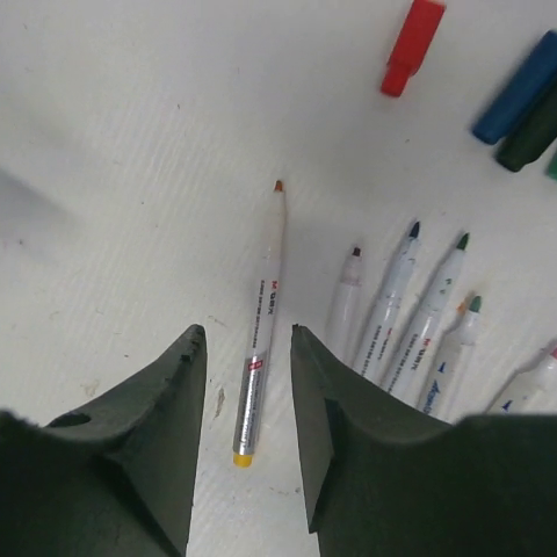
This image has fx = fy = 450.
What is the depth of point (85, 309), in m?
0.224
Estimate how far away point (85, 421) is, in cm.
7.2
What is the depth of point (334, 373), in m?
0.101
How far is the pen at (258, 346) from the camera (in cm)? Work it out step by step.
Real size ≈ 13.6 cm
Edges: (242, 467), (281, 182)
Apparent size = √((281 − 242)² + (467 − 182)²) = 288 px
Distance from the camera = focal length × real size ÷ apparent size = 450 × 13.6 ÷ 288 = 21.2 cm
